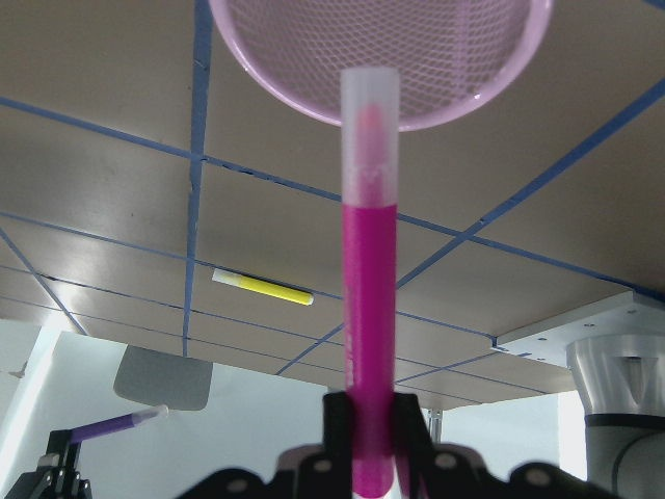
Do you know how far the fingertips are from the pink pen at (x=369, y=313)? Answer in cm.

4.8

